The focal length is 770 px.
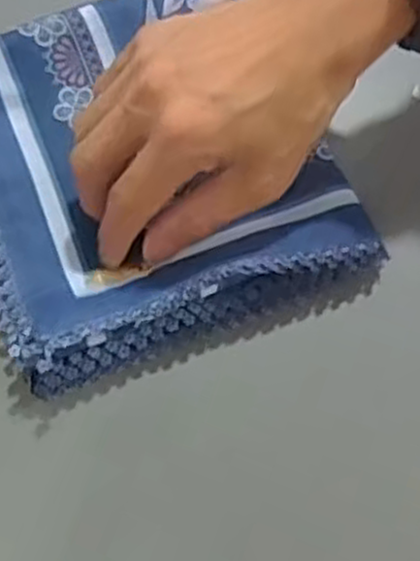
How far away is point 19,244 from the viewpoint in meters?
0.374

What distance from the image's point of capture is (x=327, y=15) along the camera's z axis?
0.313 meters

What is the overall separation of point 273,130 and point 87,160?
0.081 metres

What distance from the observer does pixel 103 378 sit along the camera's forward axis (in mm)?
366

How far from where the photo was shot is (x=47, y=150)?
0.395 meters

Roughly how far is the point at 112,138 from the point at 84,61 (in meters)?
0.101

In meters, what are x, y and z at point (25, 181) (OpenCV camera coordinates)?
(-0.094, -0.050, 0.388)

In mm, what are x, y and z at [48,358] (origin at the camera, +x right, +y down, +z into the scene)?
(-71, 34, 336)

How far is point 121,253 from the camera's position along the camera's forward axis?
36.0cm

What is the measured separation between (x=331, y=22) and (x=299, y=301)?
0.438ft

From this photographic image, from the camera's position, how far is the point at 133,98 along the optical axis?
1.030ft

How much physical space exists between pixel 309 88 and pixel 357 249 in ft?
0.285

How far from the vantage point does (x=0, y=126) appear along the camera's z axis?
395 millimetres

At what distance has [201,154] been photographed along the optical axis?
31.1 cm

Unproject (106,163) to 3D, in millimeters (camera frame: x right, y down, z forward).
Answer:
(-45, -51, 333)

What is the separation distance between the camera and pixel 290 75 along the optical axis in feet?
1.032
